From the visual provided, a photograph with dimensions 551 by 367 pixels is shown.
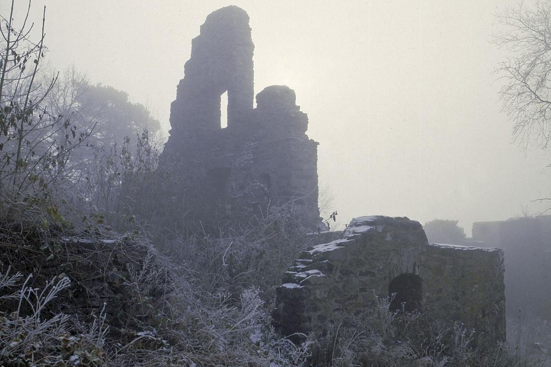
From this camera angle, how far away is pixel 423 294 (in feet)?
23.5

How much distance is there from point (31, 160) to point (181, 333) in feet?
10.9

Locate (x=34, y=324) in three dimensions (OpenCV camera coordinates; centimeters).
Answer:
(-174, 102, 310)

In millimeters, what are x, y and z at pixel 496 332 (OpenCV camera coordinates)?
(4228, 2860, 8242)

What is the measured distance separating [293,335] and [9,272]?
322 cm

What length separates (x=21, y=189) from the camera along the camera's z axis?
459 cm

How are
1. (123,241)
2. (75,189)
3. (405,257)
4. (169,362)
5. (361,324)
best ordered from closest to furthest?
(169,362) < (123,241) < (361,324) < (405,257) < (75,189)

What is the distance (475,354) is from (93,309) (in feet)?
18.7

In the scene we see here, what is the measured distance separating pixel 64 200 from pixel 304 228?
5.41 metres

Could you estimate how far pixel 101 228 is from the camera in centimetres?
471

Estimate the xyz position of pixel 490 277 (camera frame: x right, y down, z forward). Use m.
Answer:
(4.17, 1.82, 8.34)

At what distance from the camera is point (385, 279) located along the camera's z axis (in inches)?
260

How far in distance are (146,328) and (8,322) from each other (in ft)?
4.65

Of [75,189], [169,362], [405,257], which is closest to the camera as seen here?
[169,362]

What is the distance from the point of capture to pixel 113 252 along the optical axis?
4.36 m

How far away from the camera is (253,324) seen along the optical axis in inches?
219

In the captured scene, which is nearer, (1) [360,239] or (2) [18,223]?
(2) [18,223]

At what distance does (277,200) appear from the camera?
11.9 m

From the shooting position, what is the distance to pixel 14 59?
4730 mm

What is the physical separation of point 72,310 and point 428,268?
564cm

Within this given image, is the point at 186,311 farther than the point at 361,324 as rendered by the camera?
No

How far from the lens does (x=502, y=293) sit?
8.59 m

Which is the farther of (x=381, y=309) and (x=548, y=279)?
(x=548, y=279)
